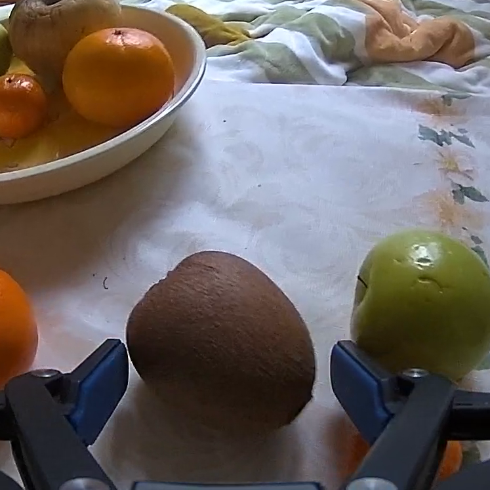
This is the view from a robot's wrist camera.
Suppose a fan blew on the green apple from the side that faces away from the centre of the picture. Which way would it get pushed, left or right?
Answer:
Left.
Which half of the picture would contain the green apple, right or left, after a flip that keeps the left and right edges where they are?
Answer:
Right.
